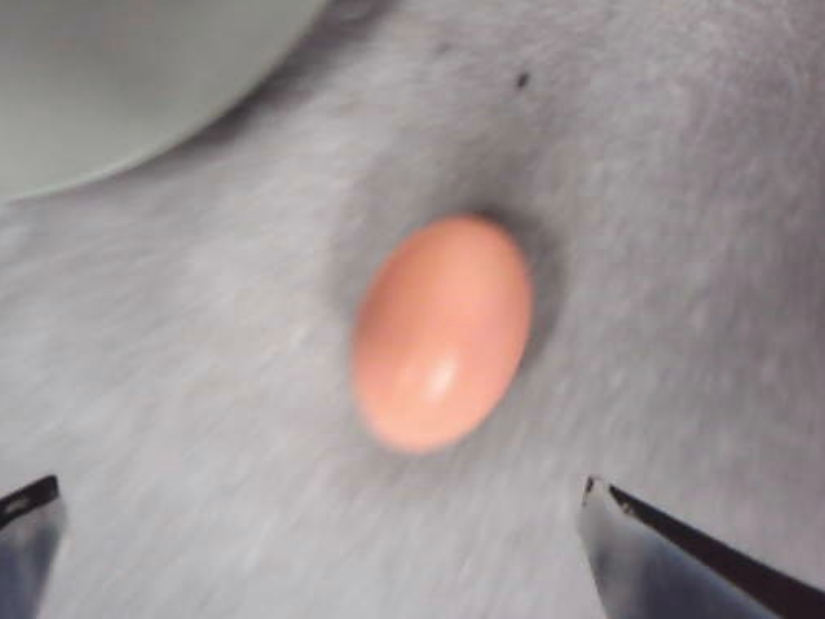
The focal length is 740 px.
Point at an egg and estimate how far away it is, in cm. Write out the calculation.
Position in the image: (444, 332)
Opposite edges: (394, 448), (486, 219)
Size in pixels = sqrt((486 - 394)^2 + (448 - 219)^2) = 247 px
True size: about 6.2 cm
Depth = focal length * true size / size in pixels = 740 * 6.2 / 247 = 18.6 cm
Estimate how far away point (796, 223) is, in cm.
19.3
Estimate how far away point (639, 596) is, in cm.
11.4
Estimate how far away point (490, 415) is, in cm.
20.9
